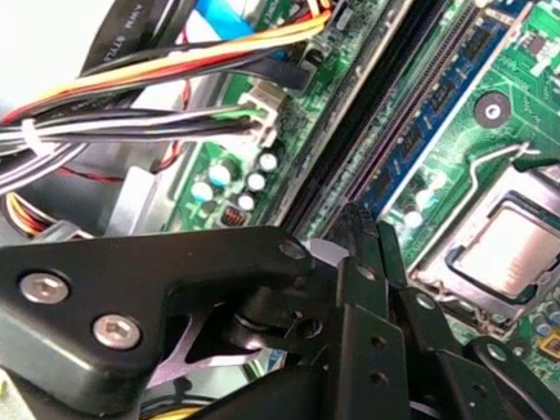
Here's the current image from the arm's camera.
What width must the gripper clear to close on the square silver processor located at column 529, row 245 in m? -> 0.032 m.
